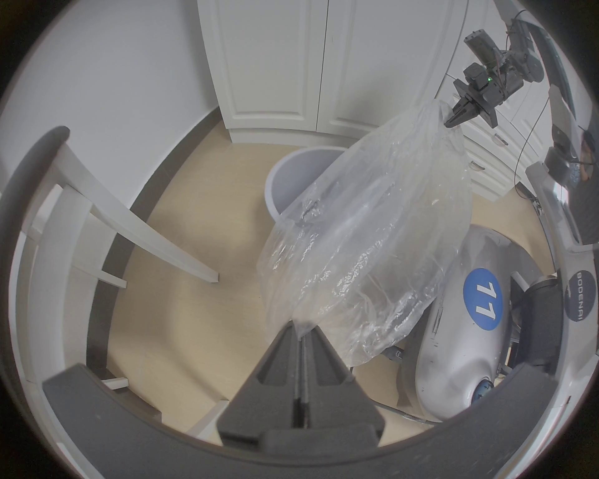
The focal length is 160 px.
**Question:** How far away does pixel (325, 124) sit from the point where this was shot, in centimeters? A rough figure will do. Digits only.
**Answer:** 54

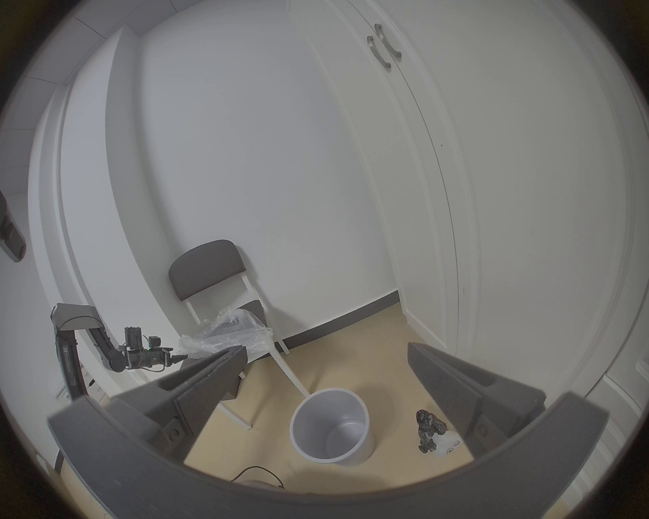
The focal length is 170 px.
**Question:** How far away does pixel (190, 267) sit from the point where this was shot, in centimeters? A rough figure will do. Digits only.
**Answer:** 72

